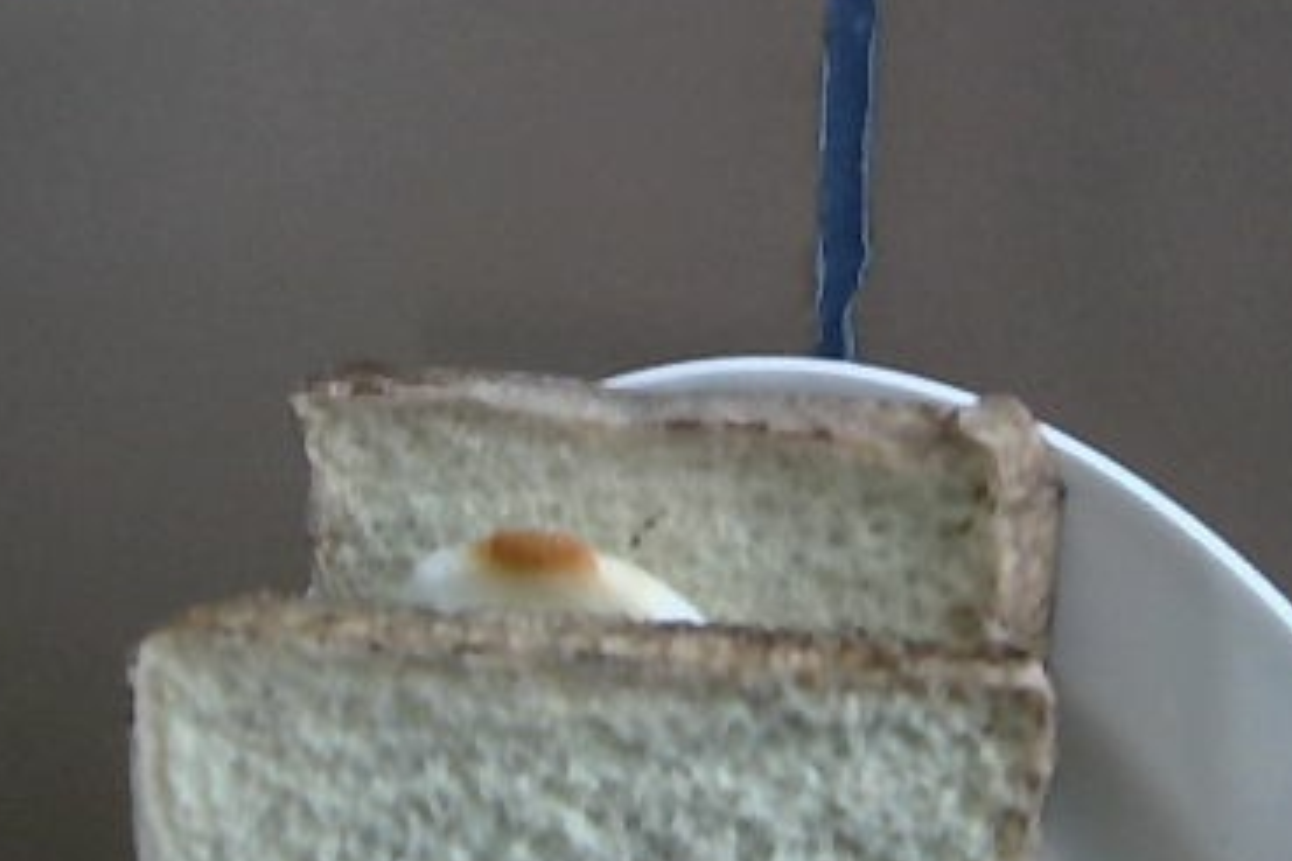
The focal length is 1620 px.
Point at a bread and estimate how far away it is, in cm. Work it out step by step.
Location: (596, 845)
Edges: (138, 836), (1034, 836)
Size in pixels = 1034 - 138 = 896 px
Physical size ~ 10.1 cm
Depth = focal length * physical size / size in pixels = 1620 * 10.1 / 896 = 18.3 cm
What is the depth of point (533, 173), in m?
0.297
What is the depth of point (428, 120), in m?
0.314
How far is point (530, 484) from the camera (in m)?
0.215
